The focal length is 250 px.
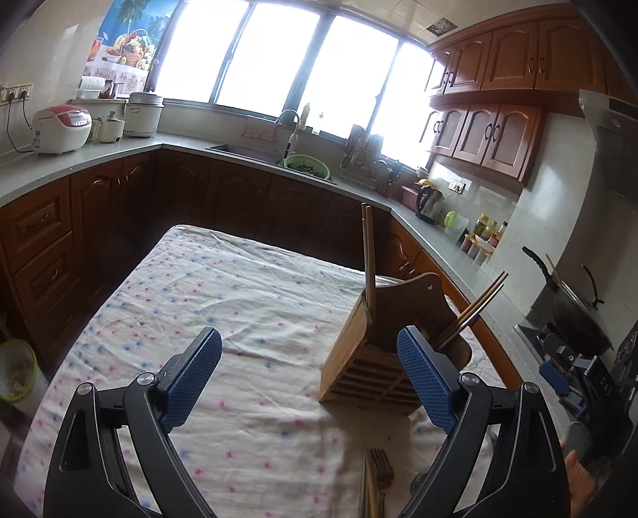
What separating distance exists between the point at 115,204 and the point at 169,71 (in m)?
1.544

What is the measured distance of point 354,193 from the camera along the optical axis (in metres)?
1.338

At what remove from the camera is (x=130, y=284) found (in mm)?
320

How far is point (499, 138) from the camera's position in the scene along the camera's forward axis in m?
0.852

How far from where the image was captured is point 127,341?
0.786 ft

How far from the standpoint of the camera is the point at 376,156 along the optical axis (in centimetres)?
161.0

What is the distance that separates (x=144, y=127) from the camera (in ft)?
3.658

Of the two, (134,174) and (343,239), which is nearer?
(134,174)

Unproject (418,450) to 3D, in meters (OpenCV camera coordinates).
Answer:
(0.148, 0.251, 0.229)

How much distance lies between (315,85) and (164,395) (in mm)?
2169

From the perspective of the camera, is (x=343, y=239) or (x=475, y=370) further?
(x=343, y=239)

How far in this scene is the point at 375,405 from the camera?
27.1 cm

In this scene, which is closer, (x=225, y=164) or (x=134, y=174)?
(x=134, y=174)

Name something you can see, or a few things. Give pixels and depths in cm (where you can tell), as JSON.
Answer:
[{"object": "fork", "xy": [381, 468]}, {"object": "floral tablecloth", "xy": [223, 303], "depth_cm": 36.8}, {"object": "wooden utensil holder", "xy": [373, 359], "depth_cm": 22.9}]

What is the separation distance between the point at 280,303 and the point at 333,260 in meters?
1.143

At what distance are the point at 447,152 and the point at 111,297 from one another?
175.8cm

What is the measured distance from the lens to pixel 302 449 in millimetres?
209

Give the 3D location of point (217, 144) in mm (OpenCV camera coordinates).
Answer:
(-616, -805, 1484)
